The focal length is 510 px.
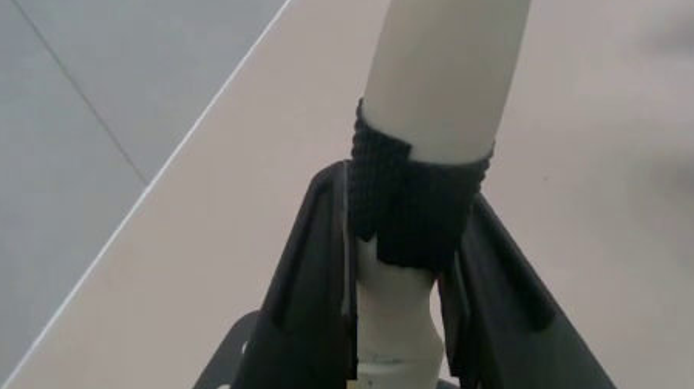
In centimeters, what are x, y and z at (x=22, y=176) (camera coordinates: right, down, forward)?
(-29.1, -1.6, 45.2)

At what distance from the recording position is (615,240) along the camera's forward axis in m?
0.421

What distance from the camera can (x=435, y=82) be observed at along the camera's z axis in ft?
0.209

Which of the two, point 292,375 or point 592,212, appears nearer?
point 292,375

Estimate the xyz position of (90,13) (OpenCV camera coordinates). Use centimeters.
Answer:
(-25.9, -18.3, 51.1)

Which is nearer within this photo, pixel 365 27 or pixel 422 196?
pixel 422 196

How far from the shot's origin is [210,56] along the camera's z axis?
2.290 feet

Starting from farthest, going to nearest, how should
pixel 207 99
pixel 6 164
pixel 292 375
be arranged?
1. pixel 207 99
2. pixel 6 164
3. pixel 292 375

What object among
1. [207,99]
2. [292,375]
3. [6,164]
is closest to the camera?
[292,375]

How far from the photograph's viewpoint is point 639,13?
0.667m

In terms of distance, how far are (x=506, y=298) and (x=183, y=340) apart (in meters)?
0.421

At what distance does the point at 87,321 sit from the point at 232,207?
181mm

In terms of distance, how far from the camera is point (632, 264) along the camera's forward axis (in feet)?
1.314

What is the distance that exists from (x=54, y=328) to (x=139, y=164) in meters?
0.196

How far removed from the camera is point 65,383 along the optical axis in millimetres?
439

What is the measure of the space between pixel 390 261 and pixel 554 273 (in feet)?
1.205

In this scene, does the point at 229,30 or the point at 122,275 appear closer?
the point at 122,275

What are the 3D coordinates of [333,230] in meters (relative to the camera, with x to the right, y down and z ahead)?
(-0.003, 0.007, 0.091)

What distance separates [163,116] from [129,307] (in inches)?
9.58

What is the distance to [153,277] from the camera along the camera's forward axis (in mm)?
509

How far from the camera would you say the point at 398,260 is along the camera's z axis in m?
0.084

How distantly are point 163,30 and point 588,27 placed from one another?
546mm

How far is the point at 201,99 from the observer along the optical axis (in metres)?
0.681
